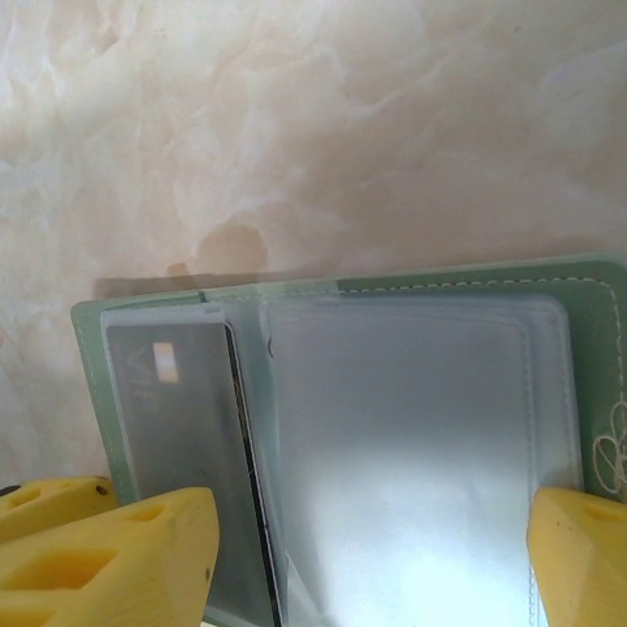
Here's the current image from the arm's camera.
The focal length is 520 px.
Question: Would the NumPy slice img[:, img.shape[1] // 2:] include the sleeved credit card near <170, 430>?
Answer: no

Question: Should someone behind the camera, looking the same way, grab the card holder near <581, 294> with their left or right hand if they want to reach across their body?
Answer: left

